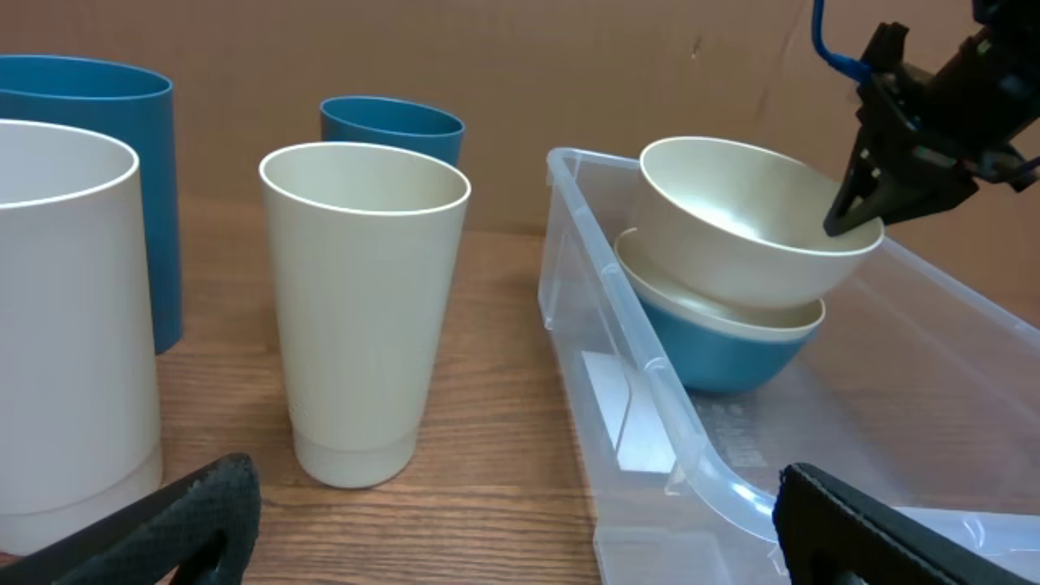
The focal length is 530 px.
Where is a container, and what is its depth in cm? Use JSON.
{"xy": [901, 405], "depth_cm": 38.2}
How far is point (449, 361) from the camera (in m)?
0.40
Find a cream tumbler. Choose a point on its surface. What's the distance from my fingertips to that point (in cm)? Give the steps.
Where the fingertips would meet: pixel (516, 481), depth ≈ 9.5 cm
Cream tumbler: pixel (342, 268), depth ≈ 20.8 cm
Forward = object depth - fingertip depth = 20.8 - 9.5 = 11.3 cm
Right of the fingertips ≈ -7.0 cm
Down from the fingertips ≈ -4.4 cm
Total distance = √(forward² + right² + down²) = √(11.3² + (-7.0)² + (-4.4)²) = 14.0 cm
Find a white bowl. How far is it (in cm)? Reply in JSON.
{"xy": [735, 202], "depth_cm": 43.3}
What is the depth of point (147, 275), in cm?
21.4
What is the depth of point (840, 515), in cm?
7.7
